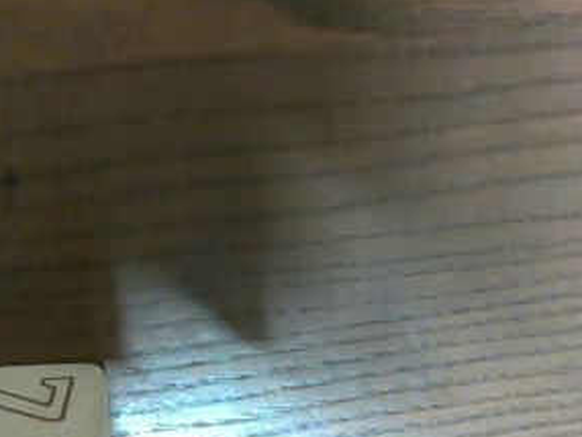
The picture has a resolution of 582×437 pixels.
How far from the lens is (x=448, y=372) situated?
125 millimetres

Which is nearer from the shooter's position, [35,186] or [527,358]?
[35,186]

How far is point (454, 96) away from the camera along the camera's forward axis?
0.115m

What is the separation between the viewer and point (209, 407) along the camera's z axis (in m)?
0.115

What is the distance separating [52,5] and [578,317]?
0.107m

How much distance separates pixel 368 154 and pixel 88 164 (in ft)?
0.151

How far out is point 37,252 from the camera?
104mm

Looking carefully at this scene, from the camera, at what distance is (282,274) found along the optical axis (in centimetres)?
11.4

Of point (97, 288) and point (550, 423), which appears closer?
point (97, 288)

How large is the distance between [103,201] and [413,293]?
0.056 m

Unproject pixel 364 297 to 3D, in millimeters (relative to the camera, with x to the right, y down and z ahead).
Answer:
(12, 14, 118)

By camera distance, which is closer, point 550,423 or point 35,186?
point 35,186

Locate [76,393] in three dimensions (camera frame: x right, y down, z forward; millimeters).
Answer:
(-33, 27, 98)

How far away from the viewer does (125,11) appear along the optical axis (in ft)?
0.331

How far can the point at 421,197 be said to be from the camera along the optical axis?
0.385 ft

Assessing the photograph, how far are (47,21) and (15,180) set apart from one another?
0.025m

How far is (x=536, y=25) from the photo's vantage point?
116mm

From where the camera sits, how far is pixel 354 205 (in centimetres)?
11.5

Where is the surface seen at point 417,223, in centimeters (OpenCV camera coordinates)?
(2.1, 0.1, 11.8)
